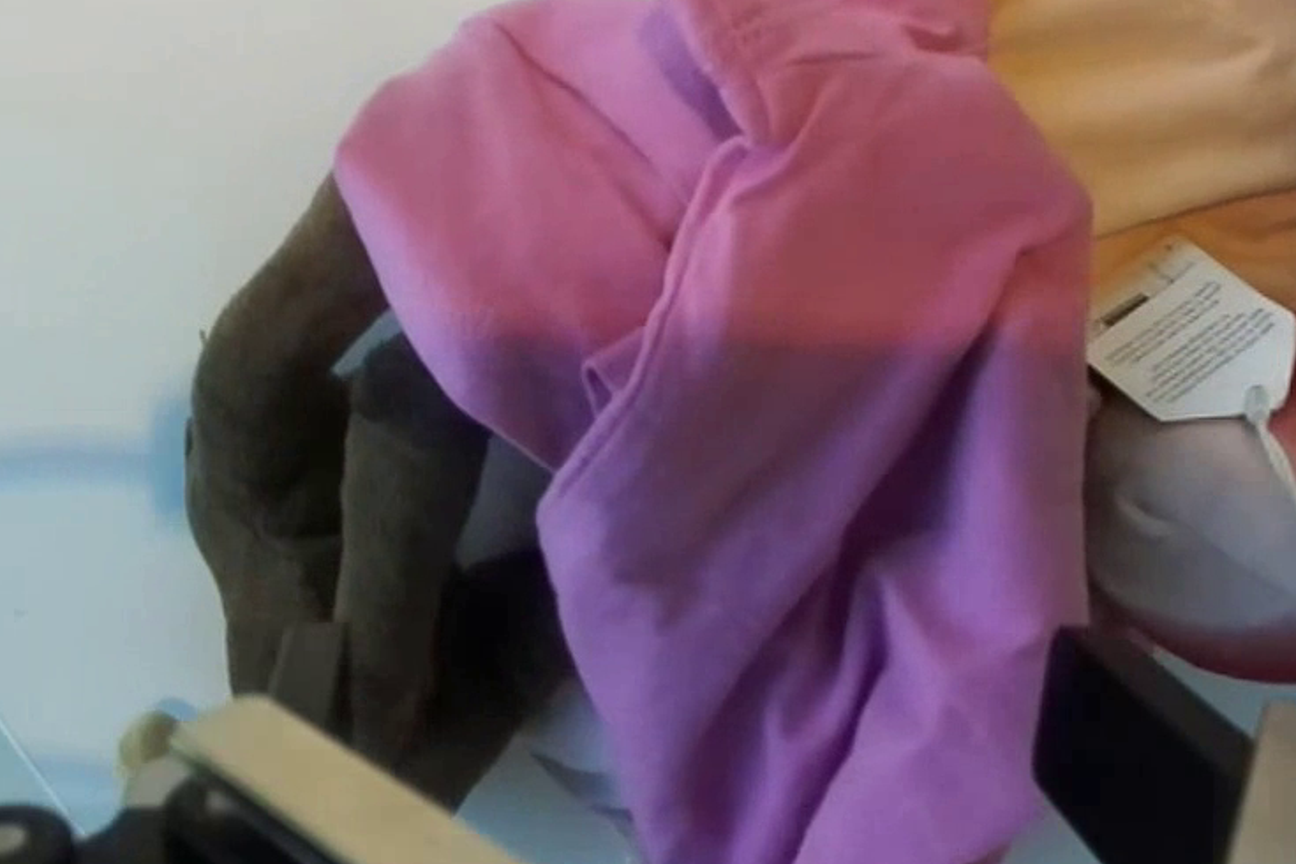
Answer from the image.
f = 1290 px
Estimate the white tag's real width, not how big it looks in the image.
4.3 centimetres
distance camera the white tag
26.7 centimetres
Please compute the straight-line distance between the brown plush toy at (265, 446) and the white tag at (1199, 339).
19.5 centimetres
